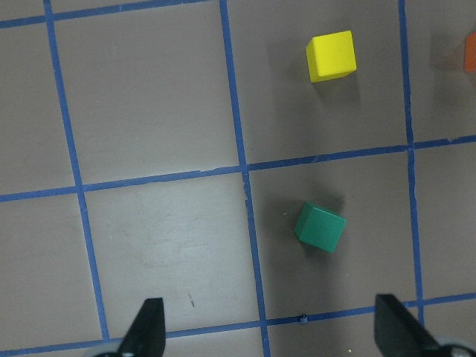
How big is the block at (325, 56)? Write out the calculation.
Actual size ≈ 5.8 cm
Endpoints: (308, 60), (354, 52)
Size in the image = √((354 − 308)² + (60 − 52)²) = 47 px
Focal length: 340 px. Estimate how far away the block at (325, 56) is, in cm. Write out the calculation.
Depth = focal length × actual size ÷ size in the image = 340 × 5.8 ÷ 47 = 42.0 cm
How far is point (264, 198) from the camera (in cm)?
50.2
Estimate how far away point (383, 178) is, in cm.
50.0
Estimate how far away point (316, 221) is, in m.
0.45
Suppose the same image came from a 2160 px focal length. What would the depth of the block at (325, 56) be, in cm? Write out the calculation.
Depth = focal length × actual size ÷ size in the image = 2160 × 5.8 ÷ 47 = 266.6 cm
